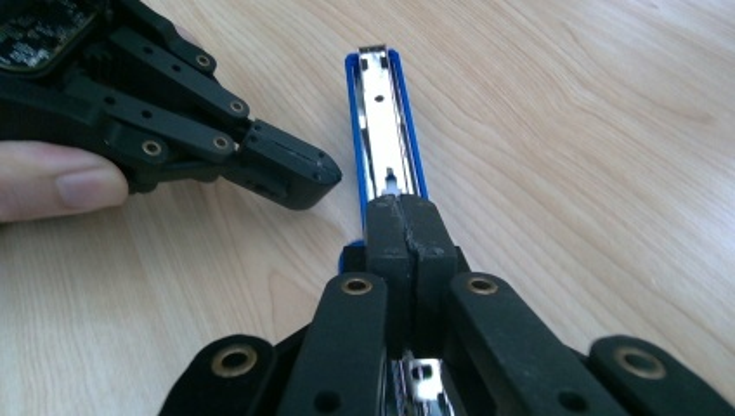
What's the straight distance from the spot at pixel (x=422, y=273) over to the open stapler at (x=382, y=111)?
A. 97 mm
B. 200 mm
A.

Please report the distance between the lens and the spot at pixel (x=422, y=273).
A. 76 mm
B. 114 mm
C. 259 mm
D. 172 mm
A.

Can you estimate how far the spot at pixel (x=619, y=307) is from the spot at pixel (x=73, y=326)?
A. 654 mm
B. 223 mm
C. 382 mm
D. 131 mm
B.

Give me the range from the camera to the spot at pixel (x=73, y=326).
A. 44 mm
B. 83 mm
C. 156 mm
C.

